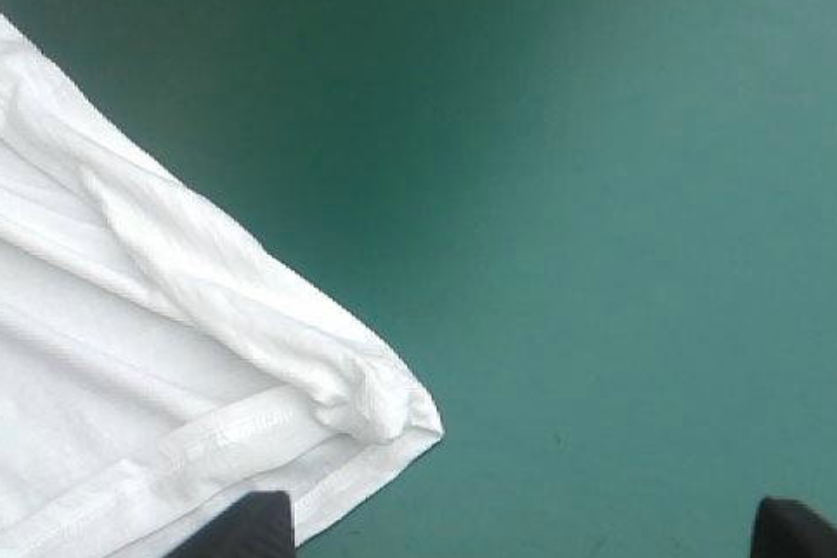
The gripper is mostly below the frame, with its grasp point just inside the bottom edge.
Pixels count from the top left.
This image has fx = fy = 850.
So how far away from us is the T-shirt at (156, 371) in this picture?
16.1 in.
Which way is the T-shirt at (156, 371), left or right of the gripper jaws?
Left.
